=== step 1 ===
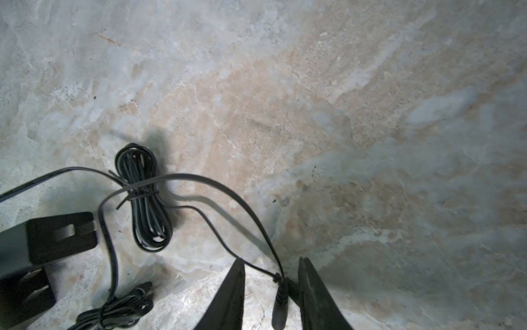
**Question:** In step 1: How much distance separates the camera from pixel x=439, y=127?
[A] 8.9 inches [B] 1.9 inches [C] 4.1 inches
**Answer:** C

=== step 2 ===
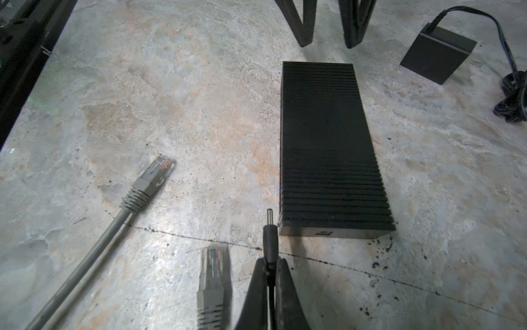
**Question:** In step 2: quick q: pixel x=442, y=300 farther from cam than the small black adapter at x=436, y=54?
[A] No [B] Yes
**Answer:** A

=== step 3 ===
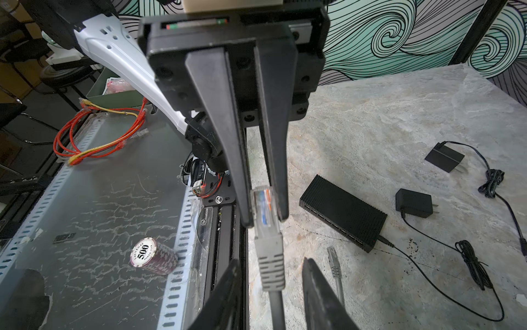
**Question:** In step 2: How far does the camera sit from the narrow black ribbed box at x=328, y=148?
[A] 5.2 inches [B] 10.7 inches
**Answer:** A

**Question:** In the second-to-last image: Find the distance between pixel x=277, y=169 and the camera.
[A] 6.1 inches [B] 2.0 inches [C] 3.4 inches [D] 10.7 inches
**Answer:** A

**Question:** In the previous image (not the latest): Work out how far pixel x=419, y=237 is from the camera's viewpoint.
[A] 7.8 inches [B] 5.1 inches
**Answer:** B

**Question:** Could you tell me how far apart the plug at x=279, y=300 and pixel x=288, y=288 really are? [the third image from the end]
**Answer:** 0.3 inches.

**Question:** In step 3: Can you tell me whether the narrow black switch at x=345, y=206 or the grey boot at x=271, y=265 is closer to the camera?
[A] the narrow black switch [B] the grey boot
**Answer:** B

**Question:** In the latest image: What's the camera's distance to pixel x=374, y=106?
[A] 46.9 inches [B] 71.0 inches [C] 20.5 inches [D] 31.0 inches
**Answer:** C

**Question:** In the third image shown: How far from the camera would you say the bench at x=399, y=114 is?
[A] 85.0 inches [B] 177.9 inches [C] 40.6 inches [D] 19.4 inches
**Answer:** D

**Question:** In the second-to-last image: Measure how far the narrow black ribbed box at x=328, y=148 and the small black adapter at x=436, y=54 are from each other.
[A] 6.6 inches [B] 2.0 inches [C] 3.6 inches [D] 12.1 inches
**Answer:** A

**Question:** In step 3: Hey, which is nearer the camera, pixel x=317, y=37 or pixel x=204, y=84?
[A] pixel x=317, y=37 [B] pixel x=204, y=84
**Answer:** B

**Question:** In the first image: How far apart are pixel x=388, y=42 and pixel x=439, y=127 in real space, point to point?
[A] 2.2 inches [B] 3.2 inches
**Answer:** A

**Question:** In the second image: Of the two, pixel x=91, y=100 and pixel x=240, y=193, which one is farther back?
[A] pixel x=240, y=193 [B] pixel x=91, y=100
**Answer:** B

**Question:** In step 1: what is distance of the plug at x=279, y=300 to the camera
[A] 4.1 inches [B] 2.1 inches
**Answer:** A

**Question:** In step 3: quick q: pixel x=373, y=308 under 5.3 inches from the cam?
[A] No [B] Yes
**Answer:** A

